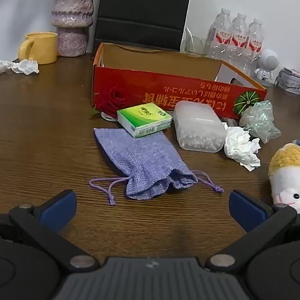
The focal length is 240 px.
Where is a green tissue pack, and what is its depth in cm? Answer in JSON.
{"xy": [145, 118], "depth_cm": 33.1}
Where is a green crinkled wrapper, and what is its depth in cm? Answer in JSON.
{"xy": [260, 118], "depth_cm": 37.2}
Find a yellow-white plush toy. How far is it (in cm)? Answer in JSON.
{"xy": [299, 177], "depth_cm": 23.0}
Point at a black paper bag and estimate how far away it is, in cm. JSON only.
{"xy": [145, 5], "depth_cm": 61.1}
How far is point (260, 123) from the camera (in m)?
0.370
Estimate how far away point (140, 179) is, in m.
0.230
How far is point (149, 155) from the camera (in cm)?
26.1
